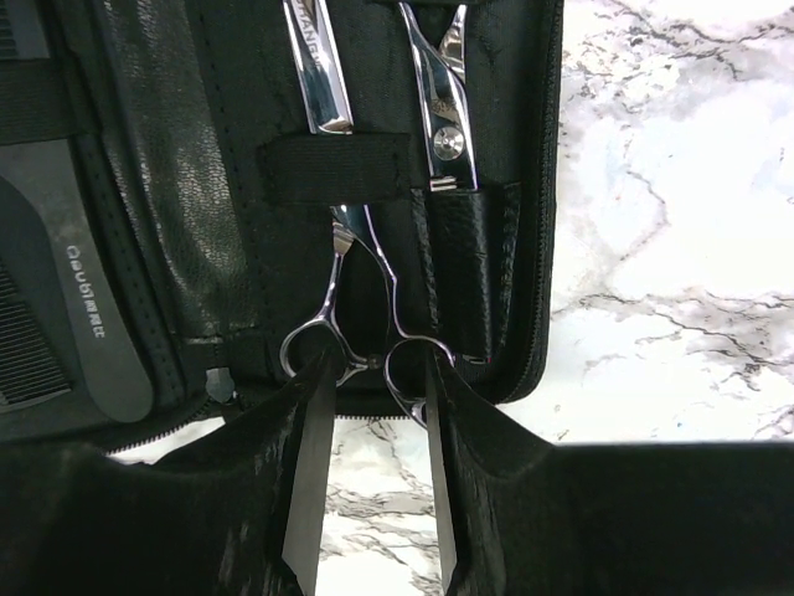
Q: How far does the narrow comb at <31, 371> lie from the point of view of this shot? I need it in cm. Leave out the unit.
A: 15.5
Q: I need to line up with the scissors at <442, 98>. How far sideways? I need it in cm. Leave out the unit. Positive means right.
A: +1.7
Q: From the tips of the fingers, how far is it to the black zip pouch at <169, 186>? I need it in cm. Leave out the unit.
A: 7.9
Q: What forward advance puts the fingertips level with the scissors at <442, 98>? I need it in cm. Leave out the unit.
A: 3.7
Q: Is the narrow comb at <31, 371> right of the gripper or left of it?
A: left
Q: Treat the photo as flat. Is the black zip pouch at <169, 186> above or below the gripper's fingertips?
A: above
